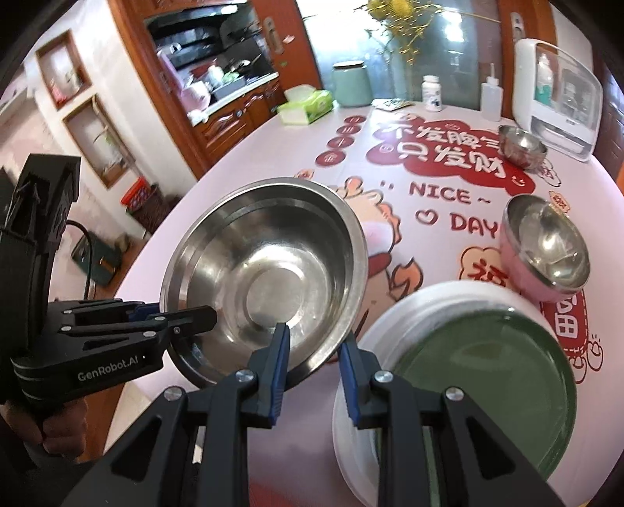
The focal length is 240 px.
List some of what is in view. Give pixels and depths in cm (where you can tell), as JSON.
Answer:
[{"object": "large steel bowl", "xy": [265, 269], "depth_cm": 19.8}, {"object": "small steel bowl", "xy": [522, 146]}, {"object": "green plate", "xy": [487, 394]}, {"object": "white plate", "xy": [390, 319], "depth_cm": 19.5}]

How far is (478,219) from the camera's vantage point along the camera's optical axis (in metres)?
0.25

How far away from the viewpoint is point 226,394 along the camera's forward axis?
0.221 ft

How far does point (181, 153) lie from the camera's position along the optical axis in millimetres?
1085

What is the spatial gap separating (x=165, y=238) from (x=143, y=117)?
47.80 inches

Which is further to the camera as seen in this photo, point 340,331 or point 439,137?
point 439,137

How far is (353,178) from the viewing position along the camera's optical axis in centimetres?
35.2

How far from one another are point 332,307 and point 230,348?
8.5 centimetres

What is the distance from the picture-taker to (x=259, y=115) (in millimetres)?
1547

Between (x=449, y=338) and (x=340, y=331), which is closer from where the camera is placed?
(x=340, y=331)

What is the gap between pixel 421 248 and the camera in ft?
0.82

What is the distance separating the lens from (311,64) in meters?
0.56

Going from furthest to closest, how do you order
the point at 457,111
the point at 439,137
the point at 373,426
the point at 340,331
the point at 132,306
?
the point at 457,111 → the point at 439,137 → the point at 132,306 → the point at 340,331 → the point at 373,426

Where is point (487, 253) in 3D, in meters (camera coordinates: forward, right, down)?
(0.224, 0.203, -0.018)

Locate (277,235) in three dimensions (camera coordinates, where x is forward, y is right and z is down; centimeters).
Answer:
(19.4, -2.9, -2.8)

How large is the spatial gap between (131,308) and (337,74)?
2.285ft

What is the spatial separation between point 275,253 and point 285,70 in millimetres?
800

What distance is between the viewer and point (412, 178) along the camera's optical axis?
1.067ft
